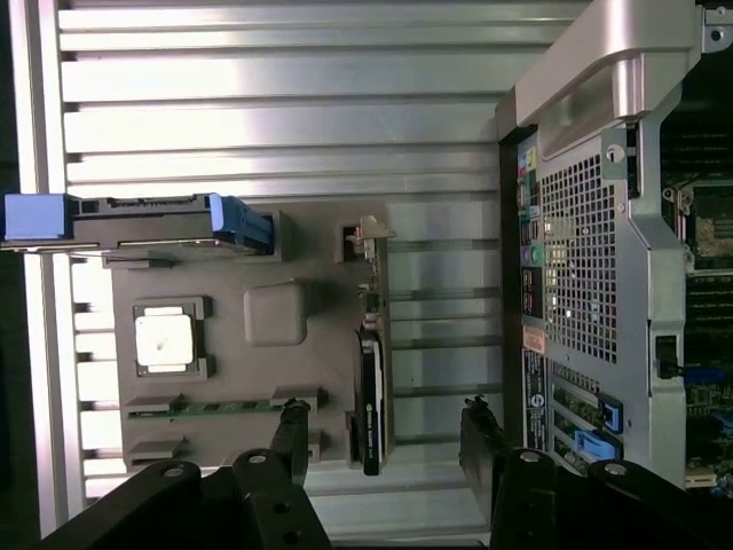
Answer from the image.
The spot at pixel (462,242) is 0.0 cm above the work surface.
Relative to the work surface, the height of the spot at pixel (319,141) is 0.0 cm.
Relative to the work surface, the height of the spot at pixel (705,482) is 2.7 cm.
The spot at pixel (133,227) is 15.6 cm above the work surface.
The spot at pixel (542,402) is 1.5 cm above the work surface.
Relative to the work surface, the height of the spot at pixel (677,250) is 16.7 cm.
